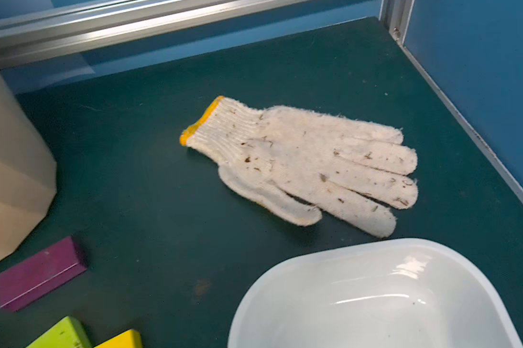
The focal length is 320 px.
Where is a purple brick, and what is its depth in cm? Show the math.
Pixel: (29, 279)
Endpoints: (28, 258), (48, 292)
Size in pixels = √((48 − 28)² + (292 − 258)²) = 39 px
True size ≈ 3.2 cm
Distance = focal length × true size ÷ size in pixels = 320 × 3.2 ÷ 39 = 26.3 cm
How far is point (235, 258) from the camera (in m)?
0.28
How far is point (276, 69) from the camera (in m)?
0.41
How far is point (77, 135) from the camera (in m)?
0.36
